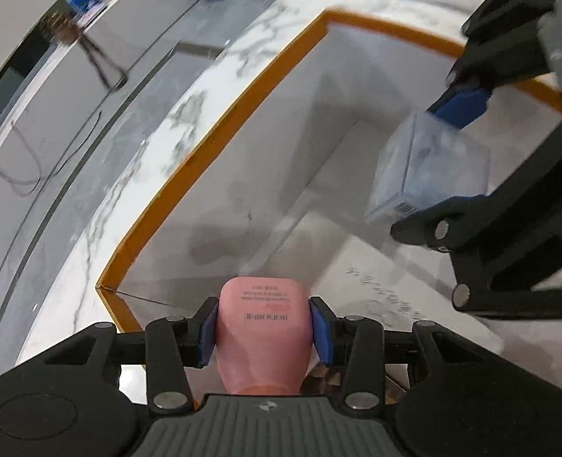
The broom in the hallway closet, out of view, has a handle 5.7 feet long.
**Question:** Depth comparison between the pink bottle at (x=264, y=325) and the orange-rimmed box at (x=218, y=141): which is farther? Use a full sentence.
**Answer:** For the pink bottle at (x=264, y=325) versus the orange-rimmed box at (x=218, y=141), the deeper object is the orange-rimmed box.

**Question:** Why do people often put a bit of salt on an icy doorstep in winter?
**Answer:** To melt the ice

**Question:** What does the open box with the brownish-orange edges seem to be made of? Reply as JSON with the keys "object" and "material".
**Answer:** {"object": "open box", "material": "cardboard"}

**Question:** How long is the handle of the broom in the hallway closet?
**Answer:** The broom's handle is 5.7 feet long.

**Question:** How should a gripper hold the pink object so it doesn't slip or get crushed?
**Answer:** Gently but firmly, from both sides

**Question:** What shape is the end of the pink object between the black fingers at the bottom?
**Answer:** It has a flat, rounded end, like a short cylinder.

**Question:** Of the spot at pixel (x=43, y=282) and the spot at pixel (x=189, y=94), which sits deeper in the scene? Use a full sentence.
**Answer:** From the camera's viewpoint, the farther of the spot at pixel (x=43, y=282) and the spot at pixel (x=189, y=94) is the spot at pixel (x=43, y=282).

